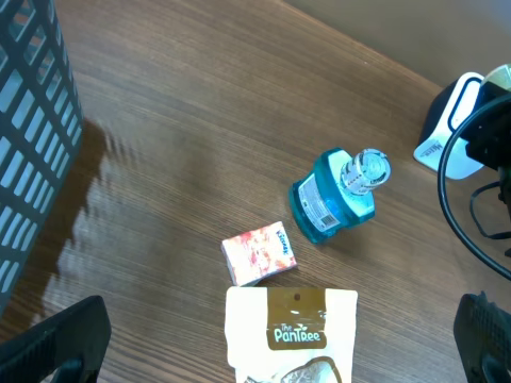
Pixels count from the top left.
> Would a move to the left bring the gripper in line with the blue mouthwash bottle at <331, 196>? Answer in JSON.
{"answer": false}
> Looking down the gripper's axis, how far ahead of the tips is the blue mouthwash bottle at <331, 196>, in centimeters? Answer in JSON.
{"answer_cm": 21.5}
